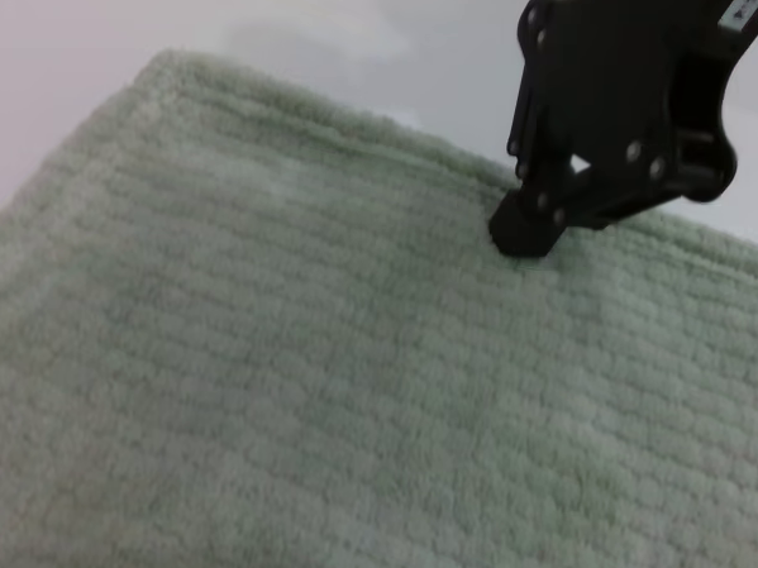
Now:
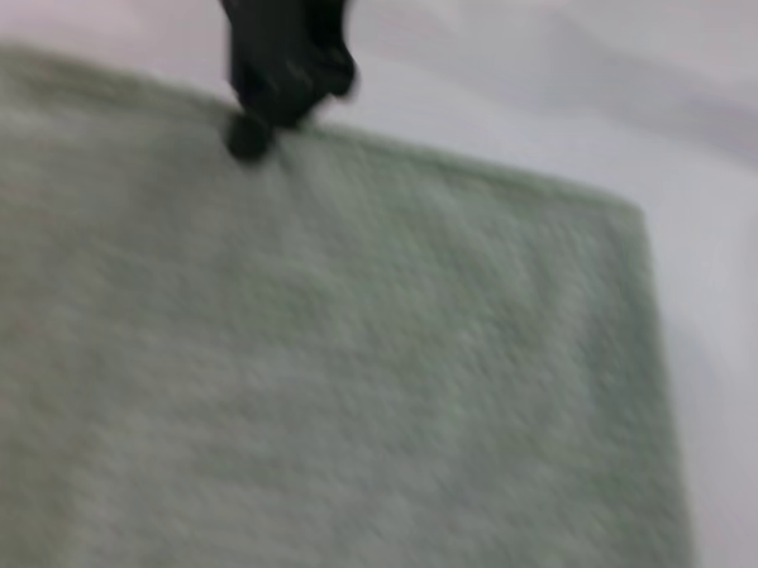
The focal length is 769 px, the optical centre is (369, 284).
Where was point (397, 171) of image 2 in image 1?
[728, 286]
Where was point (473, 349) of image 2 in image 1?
out of view
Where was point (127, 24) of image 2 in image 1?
[366, 47]
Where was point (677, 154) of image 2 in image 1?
out of view
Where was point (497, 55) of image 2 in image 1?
out of view
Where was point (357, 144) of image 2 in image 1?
[667, 239]
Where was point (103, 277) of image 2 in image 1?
[305, 416]
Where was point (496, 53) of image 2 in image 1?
out of view
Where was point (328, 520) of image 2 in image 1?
out of view
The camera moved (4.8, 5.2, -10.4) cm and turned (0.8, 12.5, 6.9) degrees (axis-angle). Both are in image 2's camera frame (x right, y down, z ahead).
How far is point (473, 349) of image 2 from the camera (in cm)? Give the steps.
Same point in image 1: out of view, so can't triangulate
Estimated depth ≈ 34.0 cm
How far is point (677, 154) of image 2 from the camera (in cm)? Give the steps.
Same point in image 1: out of view, so can't triangulate
Estimated depth ≈ 46.0 cm
